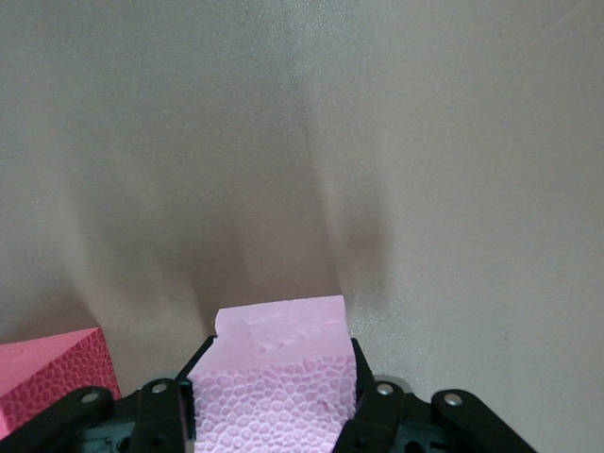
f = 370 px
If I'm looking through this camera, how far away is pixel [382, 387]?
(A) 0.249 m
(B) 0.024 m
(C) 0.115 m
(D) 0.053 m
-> C
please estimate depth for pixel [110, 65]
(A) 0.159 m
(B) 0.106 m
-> A
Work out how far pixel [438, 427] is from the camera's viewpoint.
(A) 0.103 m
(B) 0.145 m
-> A
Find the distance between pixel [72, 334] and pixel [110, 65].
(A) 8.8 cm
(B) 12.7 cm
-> B
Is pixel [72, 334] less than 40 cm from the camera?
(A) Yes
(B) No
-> A
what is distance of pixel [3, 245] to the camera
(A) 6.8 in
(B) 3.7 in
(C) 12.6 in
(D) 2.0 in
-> A
